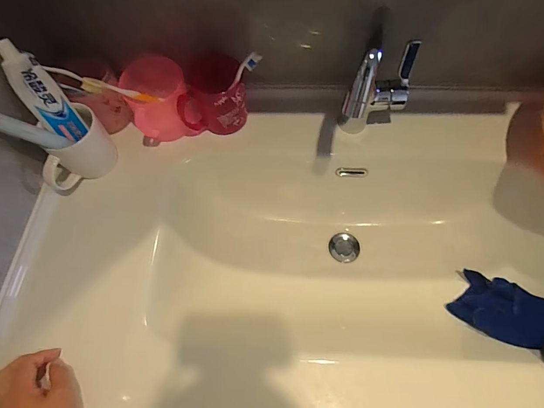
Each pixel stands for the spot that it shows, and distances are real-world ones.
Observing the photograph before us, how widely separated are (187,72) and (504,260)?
0.605 metres

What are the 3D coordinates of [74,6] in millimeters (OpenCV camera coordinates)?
(-286, -287, 490)

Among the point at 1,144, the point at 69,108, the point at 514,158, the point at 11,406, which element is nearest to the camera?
the point at 11,406

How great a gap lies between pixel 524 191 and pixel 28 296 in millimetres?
782

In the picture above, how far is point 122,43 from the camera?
0.540 meters

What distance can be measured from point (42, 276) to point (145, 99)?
0.299m

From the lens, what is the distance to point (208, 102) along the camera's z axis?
515 millimetres

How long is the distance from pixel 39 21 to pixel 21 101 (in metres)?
0.114

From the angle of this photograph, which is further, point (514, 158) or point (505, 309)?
point (514, 158)

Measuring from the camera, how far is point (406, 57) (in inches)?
18.94

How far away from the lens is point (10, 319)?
0.452 meters

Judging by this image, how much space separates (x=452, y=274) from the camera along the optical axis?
1.971ft

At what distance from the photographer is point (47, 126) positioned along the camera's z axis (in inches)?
19.55

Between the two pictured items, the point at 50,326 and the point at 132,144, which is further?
the point at 132,144

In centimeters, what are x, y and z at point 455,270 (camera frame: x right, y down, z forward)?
(32.7, 11.8, 60.2)

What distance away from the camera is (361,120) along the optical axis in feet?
1.897

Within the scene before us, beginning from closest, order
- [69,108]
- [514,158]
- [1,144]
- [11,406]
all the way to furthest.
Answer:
[11,406] < [1,144] < [69,108] < [514,158]

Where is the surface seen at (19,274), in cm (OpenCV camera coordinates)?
(-35.4, 10.0, 47.4)

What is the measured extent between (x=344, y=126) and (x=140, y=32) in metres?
0.367

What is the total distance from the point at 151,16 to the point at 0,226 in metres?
0.384

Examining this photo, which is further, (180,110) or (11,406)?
(180,110)

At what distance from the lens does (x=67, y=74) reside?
510 mm

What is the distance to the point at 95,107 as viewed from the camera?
21.78 inches
